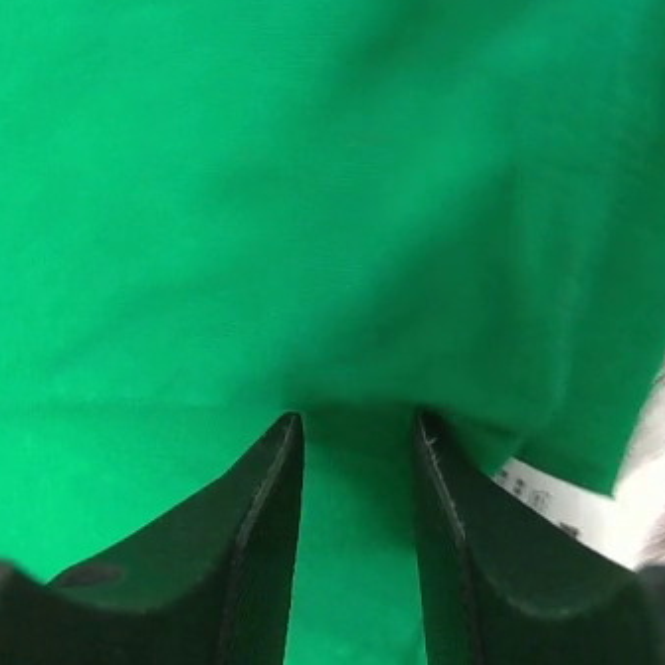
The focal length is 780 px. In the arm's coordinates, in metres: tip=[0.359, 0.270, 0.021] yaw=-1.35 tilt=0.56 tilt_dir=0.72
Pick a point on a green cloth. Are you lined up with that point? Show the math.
Green cloth: pixel (121, 173)
Spot straight below the gripper: (355, 429)
Gap right in the image ~ -0.044 m
Gap up in the image ~ 0.048 m
Image right, in the arm's axes = (cos(yaw), sin(yaw)) = (cos(-1.35), sin(-1.35)) = (0.219, -0.976)
Image up, in the arm's axes = (-sin(yaw), cos(yaw)) = (0.976, 0.219)
Move = gap right * image right + gap up * image up = -0.044 * (0.219, -0.976) + 0.048 * (0.976, 0.219) = (0.037, 0.053) m
Target = tip + move = (0.359, 0.270) + (0.037, 0.053) = (0.396, 0.323) m
Length of the move = sqrt(0.037**2 + 0.053**2) = 0.065 m
Lined up (within 0.02 m)? 0.065 >= 0.02, so no
